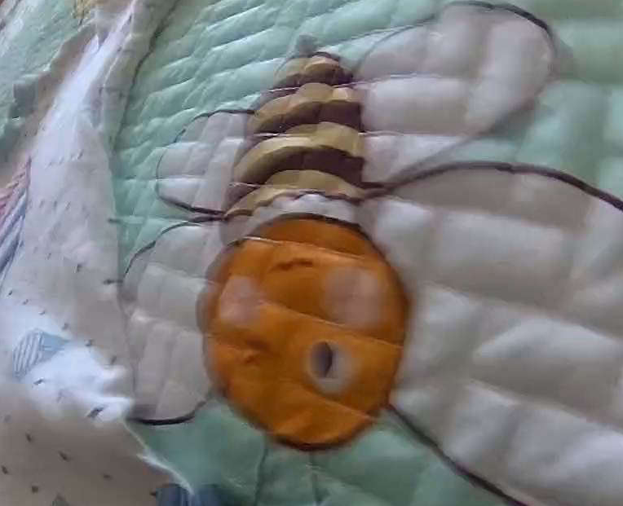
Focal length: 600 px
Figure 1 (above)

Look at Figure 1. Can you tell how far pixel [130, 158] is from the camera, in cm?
It's 24.8cm away.
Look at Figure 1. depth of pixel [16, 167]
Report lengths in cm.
The camera is 41.0cm from pixel [16, 167].
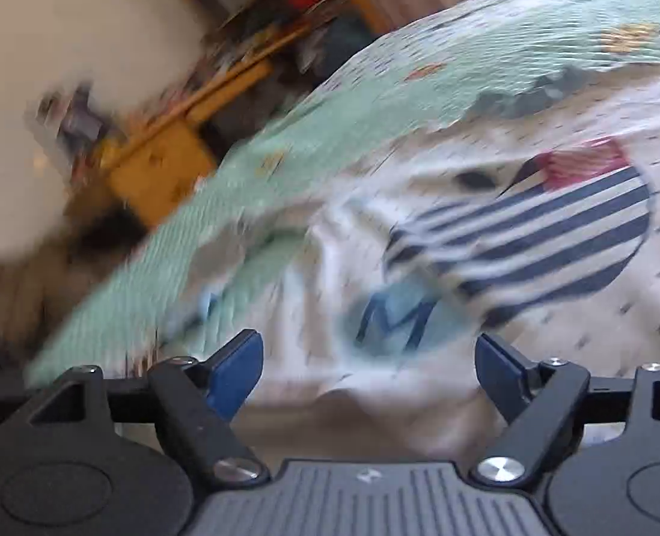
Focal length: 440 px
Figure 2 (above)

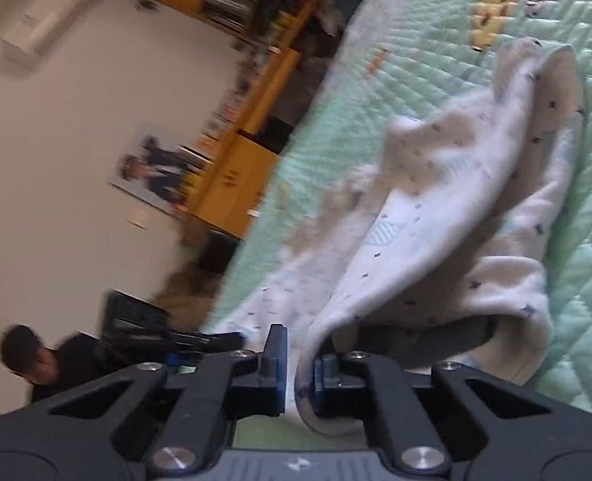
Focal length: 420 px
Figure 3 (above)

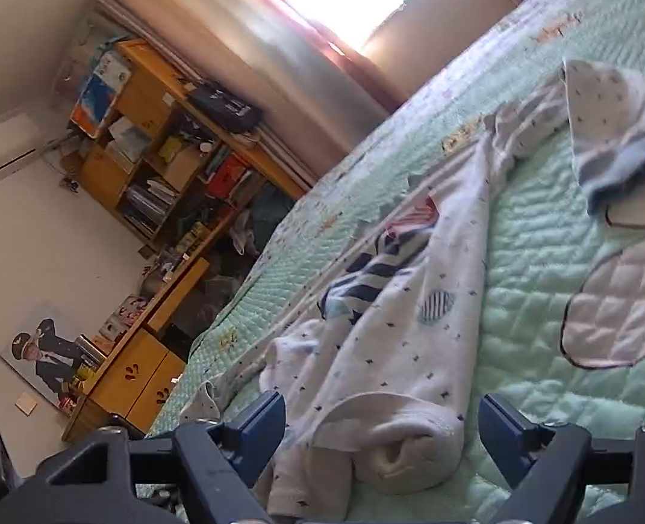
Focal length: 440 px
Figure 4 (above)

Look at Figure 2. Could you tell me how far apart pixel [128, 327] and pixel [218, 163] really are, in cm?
Roughly 137.4cm.
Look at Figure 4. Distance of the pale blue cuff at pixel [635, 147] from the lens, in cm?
I'd say 18.8cm.
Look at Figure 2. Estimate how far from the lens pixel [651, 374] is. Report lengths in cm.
Pixel [651, 374] sits about 7.3cm away.
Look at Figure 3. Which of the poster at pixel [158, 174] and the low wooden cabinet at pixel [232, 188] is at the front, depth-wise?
Going with the low wooden cabinet.
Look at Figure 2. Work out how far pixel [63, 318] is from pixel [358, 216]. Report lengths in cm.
I get 114.9cm.
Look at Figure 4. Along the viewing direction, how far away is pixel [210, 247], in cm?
251.8cm.
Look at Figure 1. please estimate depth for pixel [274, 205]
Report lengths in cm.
Approximately 15.9cm.
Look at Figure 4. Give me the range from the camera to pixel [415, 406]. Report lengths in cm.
I'd estimate 19.3cm.
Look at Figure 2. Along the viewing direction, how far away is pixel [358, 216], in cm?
Estimated at 36.3cm.
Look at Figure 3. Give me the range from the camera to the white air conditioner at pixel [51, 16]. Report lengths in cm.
201.8cm.
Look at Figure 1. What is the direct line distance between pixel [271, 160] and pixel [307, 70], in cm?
About 3.0cm, straight-line.
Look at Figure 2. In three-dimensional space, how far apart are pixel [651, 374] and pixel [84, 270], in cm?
Roughly 147.1cm.
